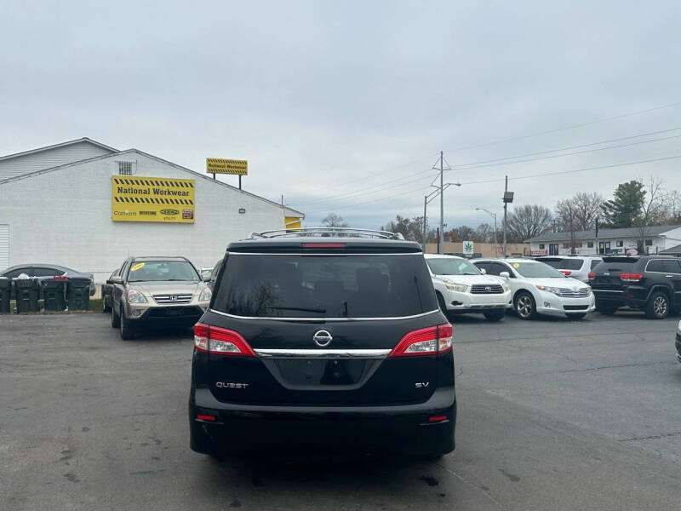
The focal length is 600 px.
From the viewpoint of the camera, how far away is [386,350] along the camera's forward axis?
3986mm

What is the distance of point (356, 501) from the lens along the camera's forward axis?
164 inches

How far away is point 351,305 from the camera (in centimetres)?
411

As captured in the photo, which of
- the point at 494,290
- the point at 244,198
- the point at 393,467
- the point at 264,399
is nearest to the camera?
the point at 264,399

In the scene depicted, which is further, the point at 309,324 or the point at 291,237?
the point at 291,237

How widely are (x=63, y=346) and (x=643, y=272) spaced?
14968 millimetres

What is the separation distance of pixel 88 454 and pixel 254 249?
2467 millimetres

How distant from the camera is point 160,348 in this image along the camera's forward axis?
11.0 meters

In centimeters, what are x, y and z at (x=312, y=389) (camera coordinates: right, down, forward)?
(-18, 88, 394)

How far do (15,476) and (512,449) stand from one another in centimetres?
409

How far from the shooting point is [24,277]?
17828 mm

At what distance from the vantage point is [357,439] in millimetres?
3941

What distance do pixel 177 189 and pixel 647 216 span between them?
220ft

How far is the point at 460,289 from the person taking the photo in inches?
607

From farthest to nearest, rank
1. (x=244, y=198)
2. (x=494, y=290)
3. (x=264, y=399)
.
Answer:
(x=244, y=198)
(x=494, y=290)
(x=264, y=399)

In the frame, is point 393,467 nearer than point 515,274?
Yes

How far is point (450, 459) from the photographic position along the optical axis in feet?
16.6

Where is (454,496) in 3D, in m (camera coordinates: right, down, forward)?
(0.80, 1.71, 4.24)

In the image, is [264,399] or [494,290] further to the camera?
[494,290]

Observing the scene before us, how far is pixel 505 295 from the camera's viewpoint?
15.6 m

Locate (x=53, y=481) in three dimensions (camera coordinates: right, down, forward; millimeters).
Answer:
(-2153, 1694, 4492)

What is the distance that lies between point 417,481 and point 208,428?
1644mm

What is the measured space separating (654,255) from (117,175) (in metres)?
25.7
